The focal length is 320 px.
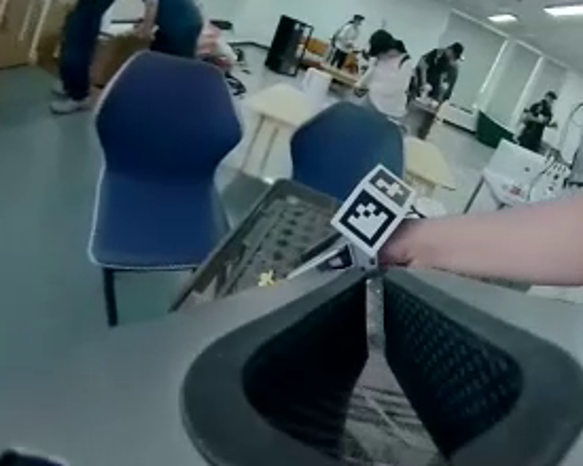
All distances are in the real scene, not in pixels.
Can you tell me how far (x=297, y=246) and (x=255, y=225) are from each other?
4.27 inches

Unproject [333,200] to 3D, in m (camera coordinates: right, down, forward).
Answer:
(0.114, -0.087, 0.887)

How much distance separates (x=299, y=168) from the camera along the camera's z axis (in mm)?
1218

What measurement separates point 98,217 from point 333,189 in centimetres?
77.8

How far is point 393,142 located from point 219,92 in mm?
653

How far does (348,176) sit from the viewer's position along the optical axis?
1.18 meters

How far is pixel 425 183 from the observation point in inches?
70.38

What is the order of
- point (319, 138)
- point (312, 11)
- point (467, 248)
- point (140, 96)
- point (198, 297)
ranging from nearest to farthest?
1. point (467, 248)
2. point (198, 297)
3. point (140, 96)
4. point (319, 138)
5. point (312, 11)

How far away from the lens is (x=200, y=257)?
0.94 metres

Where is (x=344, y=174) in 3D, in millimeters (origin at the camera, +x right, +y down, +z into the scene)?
(193, -211, 1177)

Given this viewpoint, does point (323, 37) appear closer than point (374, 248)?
No

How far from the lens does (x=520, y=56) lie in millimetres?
3397

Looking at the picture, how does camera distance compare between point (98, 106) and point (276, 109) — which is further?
point (276, 109)

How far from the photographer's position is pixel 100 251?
83.7 centimetres

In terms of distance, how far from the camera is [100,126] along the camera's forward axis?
901 mm

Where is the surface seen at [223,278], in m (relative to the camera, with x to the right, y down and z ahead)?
(-0.123, 0.084, 0.623)

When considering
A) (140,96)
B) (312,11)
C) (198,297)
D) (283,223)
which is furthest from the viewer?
(312,11)

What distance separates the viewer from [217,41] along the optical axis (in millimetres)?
3878

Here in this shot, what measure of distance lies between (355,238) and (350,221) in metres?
0.02

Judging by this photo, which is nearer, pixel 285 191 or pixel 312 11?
pixel 285 191

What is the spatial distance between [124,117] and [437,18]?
16.941 feet

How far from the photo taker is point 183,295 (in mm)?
554

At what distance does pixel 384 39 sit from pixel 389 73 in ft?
0.93
